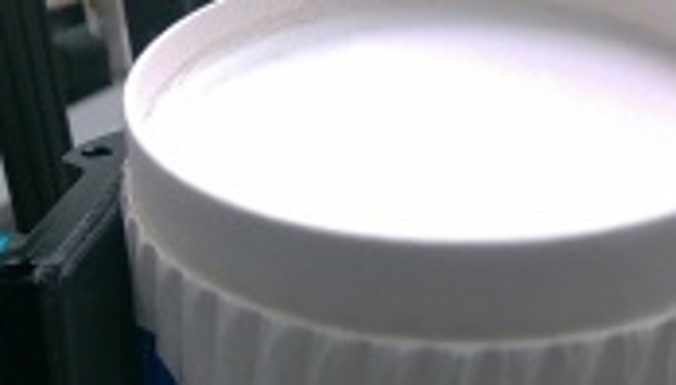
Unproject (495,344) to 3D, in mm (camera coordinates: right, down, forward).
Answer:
(12, 11, 63)

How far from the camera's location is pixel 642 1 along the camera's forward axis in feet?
0.316

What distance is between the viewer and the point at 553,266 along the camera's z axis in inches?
2.41

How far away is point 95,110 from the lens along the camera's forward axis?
2.520 meters

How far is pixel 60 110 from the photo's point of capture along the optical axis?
1309 mm

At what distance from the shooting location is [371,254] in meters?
0.062

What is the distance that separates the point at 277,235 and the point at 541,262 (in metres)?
0.020

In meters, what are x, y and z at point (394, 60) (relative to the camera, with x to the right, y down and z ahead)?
(0.006, -0.015, 0.093)

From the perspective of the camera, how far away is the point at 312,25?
0.103 meters

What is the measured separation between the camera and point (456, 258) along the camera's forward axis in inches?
2.40

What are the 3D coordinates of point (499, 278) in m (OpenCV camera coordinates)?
(0.012, 0.006, 0.061)

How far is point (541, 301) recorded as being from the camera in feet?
0.204

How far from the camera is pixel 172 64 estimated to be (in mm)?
90
